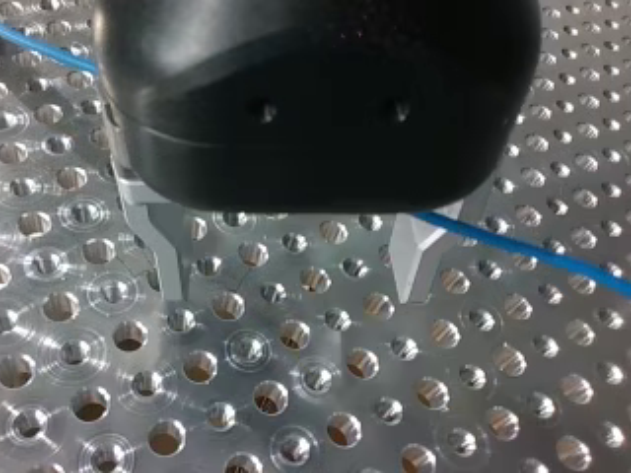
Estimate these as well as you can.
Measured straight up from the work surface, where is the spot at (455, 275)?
It's 0.000 m up.
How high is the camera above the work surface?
The camera is at 0.146 m.
